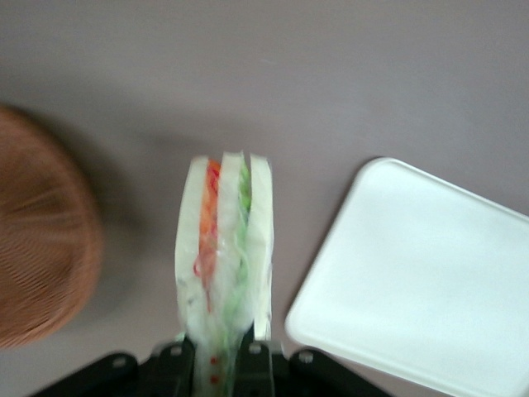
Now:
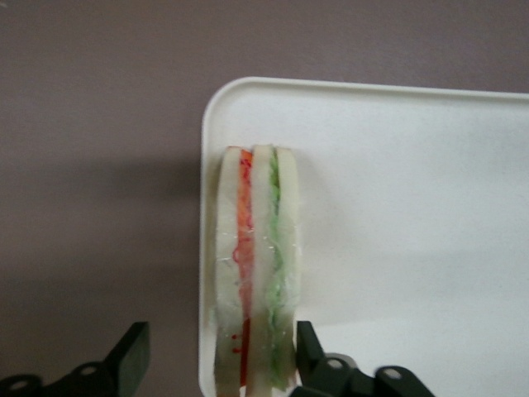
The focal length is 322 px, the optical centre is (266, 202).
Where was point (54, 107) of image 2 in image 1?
[273, 128]
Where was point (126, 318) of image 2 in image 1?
hidden
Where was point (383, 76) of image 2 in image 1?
[463, 180]
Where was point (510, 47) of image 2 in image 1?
out of view
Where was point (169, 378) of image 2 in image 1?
hidden
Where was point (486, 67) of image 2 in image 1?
[514, 194]
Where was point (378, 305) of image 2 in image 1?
[406, 301]
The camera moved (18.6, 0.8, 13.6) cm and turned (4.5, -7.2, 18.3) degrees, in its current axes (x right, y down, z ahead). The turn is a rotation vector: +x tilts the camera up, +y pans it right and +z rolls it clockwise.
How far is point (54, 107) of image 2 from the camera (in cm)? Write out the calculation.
Match in image 1: (273, 128)
Lens distortion: small
Without the rotation = (273, 128) rotated by (-4.5, 7.2, -18.3) degrees = (293, 149)
Disparity in x = 293 - 54 = 239 px
Pixels from centre = 293 - 266 = 27 px
Depth = (focal length * move right - pixels from centre * move ahead) / disparity = (322 * 18.6 - 27 * 13.6) / 239 = (5989.2 - 367.2) / 239 = 5622 / 239 = 23.5 cm
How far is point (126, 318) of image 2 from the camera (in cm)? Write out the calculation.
Match in image 1: hidden, so can't triangulate
Depth by eye ~ 26.5 cm
